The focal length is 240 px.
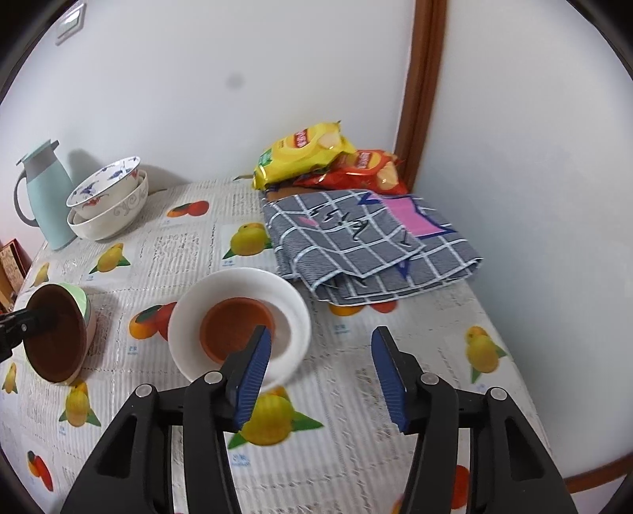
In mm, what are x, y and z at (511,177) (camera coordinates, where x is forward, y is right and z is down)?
(295, 318, -155)

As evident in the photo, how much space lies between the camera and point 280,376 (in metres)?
0.16

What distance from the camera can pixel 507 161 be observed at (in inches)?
11.50

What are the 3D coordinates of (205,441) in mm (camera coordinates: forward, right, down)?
(47, -31, 45)

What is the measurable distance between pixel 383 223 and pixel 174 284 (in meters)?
0.29

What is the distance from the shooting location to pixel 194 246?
0.32m

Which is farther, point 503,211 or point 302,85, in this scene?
point 302,85

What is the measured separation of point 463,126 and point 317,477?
58.5 cm

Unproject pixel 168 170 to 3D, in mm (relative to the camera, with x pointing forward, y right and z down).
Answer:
(432, -341, -222)

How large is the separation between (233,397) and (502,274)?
1.514 ft

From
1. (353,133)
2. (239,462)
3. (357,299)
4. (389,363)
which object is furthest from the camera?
(353,133)

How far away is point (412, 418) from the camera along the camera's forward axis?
62mm

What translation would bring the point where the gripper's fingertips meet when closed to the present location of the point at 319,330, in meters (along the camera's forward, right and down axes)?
(0.122, -0.003, 0.027)

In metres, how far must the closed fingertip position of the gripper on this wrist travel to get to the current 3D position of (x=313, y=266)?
0.11

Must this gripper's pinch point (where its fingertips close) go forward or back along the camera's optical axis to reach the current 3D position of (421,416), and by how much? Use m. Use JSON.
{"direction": "back", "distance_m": 0.067}

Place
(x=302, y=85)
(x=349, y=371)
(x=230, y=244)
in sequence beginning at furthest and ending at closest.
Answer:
(x=302, y=85) > (x=230, y=244) > (x=349, y=371)

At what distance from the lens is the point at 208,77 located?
0.33 m

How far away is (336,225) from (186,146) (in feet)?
1.25

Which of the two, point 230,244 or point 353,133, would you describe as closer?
point 230,244

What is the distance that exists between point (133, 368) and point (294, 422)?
7.27 inches

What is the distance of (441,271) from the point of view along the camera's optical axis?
0.28m

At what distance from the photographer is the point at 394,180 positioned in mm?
380

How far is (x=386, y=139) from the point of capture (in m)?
0.54

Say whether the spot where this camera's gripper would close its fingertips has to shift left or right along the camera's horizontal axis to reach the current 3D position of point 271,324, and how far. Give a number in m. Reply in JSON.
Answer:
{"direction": "left", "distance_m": 0.045}

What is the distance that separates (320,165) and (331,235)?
0.15 meters

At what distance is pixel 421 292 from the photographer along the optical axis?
0.932 feet

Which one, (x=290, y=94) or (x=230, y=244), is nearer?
(x=230, y=244)
